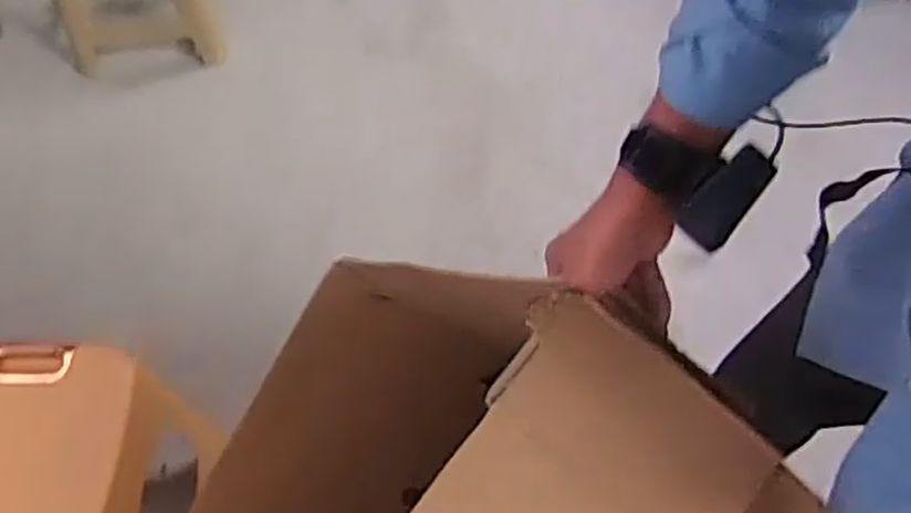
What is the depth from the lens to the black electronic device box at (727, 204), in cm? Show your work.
Edge pixels: (760, 150), (692, 241)
Actual span parallel to the image plane ≈ 7.2 cm
Apparent span = √((760 − 692)² + (241 − 150)²) = 114 px
Focal length ≈ 800 px
Depth = focal length × actual span ÷ apparent span = 800 × 7.2 ÷ 114 = 50.5 cm
